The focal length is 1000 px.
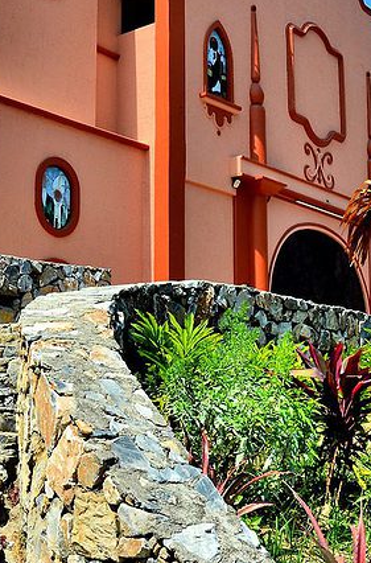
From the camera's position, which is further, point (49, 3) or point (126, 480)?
point (49, 3)

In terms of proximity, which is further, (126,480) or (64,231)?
(64,231)

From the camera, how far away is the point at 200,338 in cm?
638

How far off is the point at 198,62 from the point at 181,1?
858mm

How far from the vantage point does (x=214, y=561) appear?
3461 millimetres

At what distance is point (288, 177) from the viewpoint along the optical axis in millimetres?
15329

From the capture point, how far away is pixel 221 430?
18.7 feet

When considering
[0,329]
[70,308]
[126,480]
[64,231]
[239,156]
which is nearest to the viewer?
[126,480]

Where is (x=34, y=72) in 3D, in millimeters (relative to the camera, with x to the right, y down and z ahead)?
(-1852, -2573, 12247)

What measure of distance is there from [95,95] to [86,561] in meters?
9.94

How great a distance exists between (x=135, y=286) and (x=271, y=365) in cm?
105

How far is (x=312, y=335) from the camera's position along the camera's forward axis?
862 centimetres

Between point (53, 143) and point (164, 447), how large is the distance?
27.5 ft

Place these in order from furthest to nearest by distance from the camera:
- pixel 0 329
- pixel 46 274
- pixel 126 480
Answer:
pixel 46 274
pixel 0 329
pixel 126 480

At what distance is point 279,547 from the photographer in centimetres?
478

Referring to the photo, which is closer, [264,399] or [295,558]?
[295,558]

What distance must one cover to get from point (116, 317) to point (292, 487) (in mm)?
1410

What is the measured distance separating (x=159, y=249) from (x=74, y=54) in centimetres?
272

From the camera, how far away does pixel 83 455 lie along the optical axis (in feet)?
13.2

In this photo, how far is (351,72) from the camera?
57.7 feet

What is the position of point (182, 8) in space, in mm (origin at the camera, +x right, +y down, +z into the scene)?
(-41, -3667, 13511)

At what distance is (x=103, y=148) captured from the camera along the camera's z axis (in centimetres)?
1268

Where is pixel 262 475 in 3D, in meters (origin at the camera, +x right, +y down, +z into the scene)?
(0.37, 0.95, 4.95)
